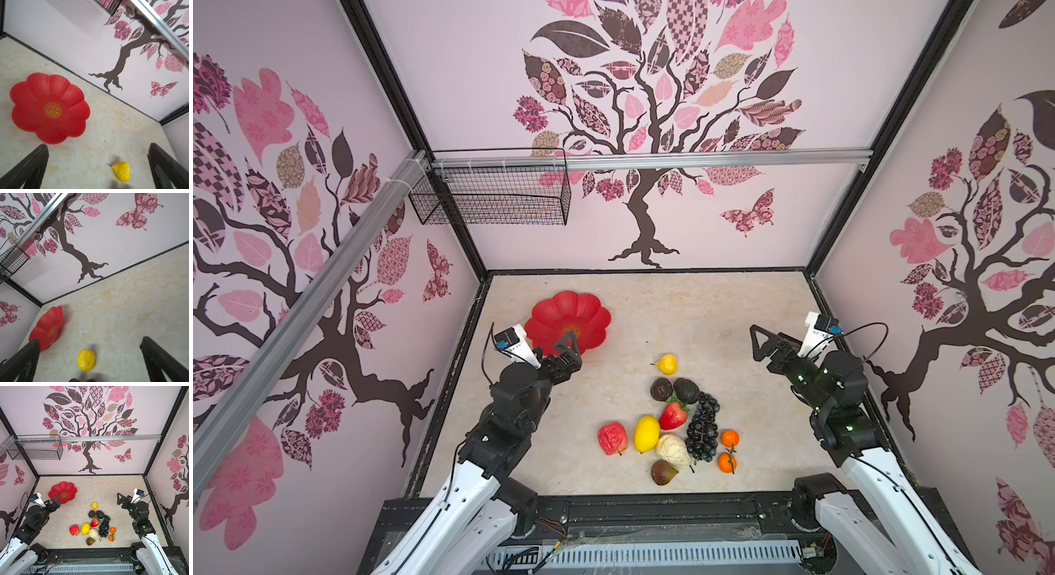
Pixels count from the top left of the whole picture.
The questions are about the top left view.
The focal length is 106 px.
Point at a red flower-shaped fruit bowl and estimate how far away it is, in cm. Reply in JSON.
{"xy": [48, 107], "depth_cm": 38.3}
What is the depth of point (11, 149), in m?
0.26
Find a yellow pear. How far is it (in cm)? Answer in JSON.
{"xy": [121, 171], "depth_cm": 35.0}
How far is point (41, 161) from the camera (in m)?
0.09
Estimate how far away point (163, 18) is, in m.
0.46
